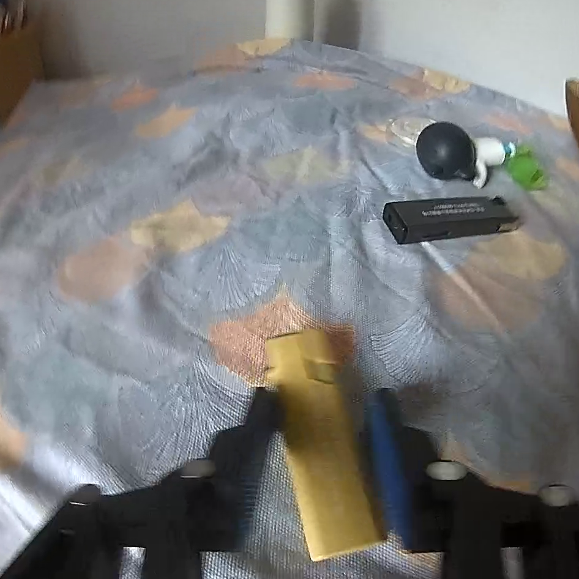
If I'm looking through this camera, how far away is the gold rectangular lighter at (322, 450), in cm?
I'd say 10.9 cm.
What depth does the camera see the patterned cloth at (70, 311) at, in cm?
Maybe 14.9 cm.
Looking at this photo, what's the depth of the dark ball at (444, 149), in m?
Estimated at 0.205 m.
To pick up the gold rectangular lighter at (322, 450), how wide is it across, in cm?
Roughly 2.2 cm.
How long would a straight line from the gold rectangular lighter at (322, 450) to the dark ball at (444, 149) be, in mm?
It comes to 184 mm.
